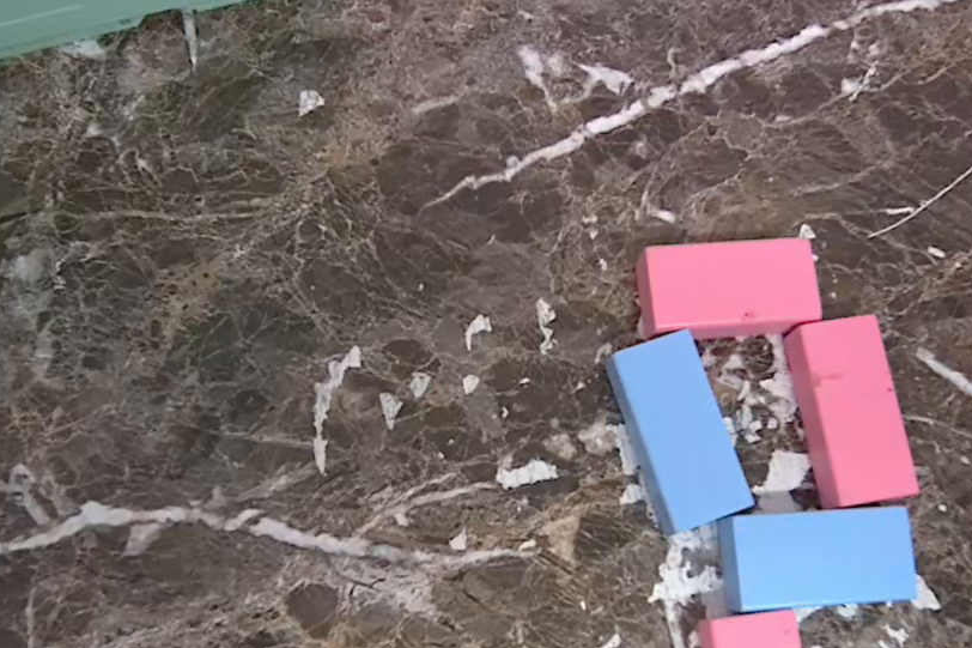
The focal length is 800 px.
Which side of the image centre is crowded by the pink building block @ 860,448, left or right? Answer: right
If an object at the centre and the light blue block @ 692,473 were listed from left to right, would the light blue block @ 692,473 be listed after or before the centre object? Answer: after
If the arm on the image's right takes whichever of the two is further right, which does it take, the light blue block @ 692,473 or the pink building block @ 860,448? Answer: the pink building block
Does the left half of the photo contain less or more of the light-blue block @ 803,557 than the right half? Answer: less
